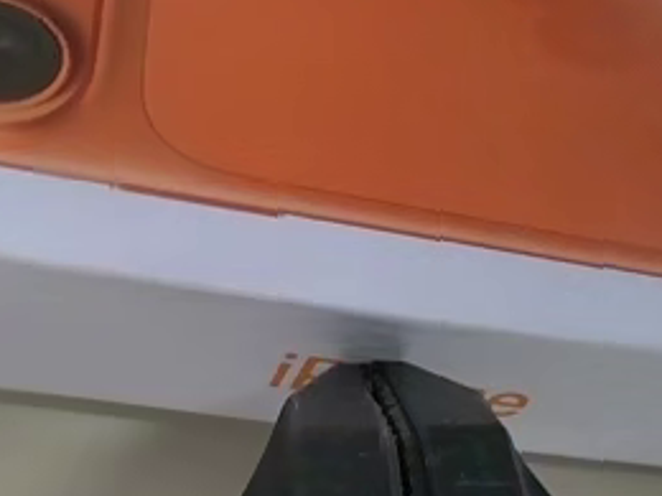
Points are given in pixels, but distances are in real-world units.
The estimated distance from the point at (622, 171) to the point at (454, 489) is 4.7 centimeters.
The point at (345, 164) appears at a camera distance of 9.4 centimeters.
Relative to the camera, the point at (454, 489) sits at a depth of 7.0 centimeters.
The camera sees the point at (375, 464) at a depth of 7.3 centimeters.
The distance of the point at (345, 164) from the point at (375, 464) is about 3.1 centimeters.
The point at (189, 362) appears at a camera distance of 9.3 centimeters.
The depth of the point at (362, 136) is 9.6 centimeters.
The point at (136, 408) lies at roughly 11.5 centimeters from the camera.
